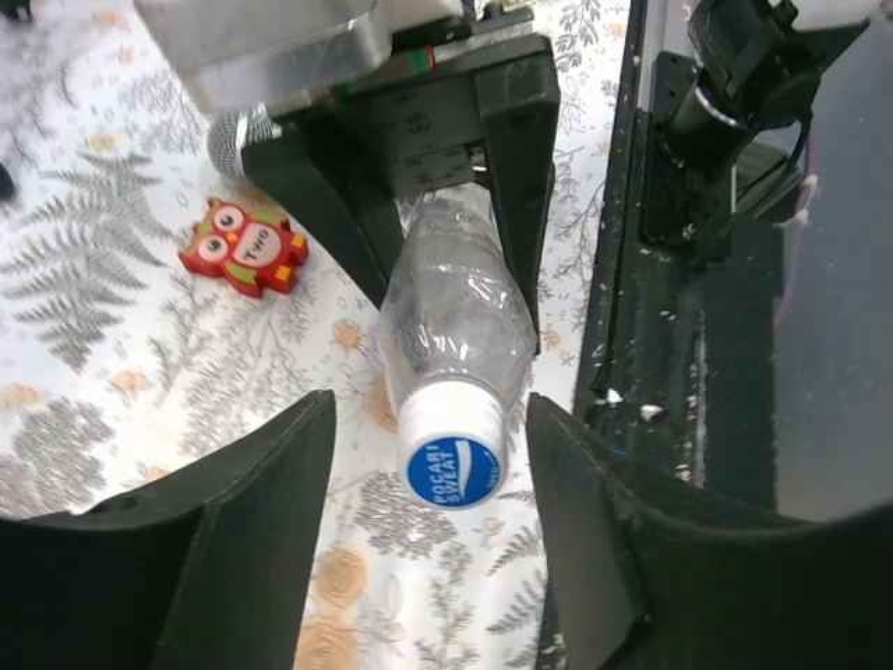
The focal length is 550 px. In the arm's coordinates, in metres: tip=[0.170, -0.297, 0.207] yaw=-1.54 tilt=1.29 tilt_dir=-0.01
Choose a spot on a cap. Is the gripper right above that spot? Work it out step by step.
Cap: pixel (451, 422)
Spot straight below the gripper: (430, 406)
Gap right in the image ≈ 0.005 m
Gap up in the image ≈ -0.006 m
Image right, in the arm's axes = (cos(yaw), sin(yaw)) = (cos(-1.54), sin(-1.54)) = (0.031, -1.000)
Image up, in the arm's axes = (-sin(yaw), cos(yaw)) = (1.000, 0.031)
Move = gap right × image right + gap up × image up = 0.005 × (0.031, -1.000) + (-0.006) × (1.000, 0.031) = (-0.006, -0.005) m
Target = tip + move = (0.170, -0.297) + (-0.006, -0.005) = (0.164, -0.302) m
Distance to move = √((-0.006)² + (-0.005)²) = 0.008 m
Lined up (within 0.02 m)? 0.008 < 0.02, so yes
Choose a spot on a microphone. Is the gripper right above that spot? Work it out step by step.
Microphone: pixel (233, 131)
Spot straight below the gripper: (430, 406)
Gap right in the image ≈ -0.110 m
Gap up in the image ≈ 0.210 m
Image right, in the arm's axes = (cos(yaw), sin(yaw)) = (cos(-1.54), sin(-1.54)) = (0.031, -1.000)
Image up, in the arm's axes = (-sin(yaw), cos(yaw)) = (1.000, 0.031)
Move = gap right × image right + gap up × image up = -0.110 × (0.031, -1.000) + 0.210 × (1.000, 0.031) = (0.207, 0.117) m
Target = tip + move = (0.170, -0.297) + (0.207, 0.117) = (0.377, -0.180) m
Distance to move = √(0.207² + 0.117²) = 0.238 m
Lined up (within 0.02 m)? 0.238 ≥ 0.02, so no
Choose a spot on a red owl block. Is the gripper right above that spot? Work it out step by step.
Red owl block: pixel (246, 247)
Spot straight below the gripper: (430, 406)
Gap right in the image ≈ -0.098 m
Gap up in the image ≈ 0.146 m
Image right, in the arm's axes = (cos(yaw), sin(yaw)) = (cos(-1.54), sin(-1.54)) = (0.031, -1.000)
Image up, in the arm's axes = (-sin(yaw), cos(yaw)) = (1.000, 0.031)
Move = gap right × image right + gap up × image up = -0.098 × (0.031, -1.000) + 0.146 × (1.000, 0.031) = (0.143, 0.103) m
Target = tip + move = (0.170, -0.297) + (0.143, 0.103) = (0.313, -0.194) m
Distance to move = √(0.143² + 0.103²) = 0.176 m
Lined up (within 0.02 m)? 0.176 ≥ 0.02, so no
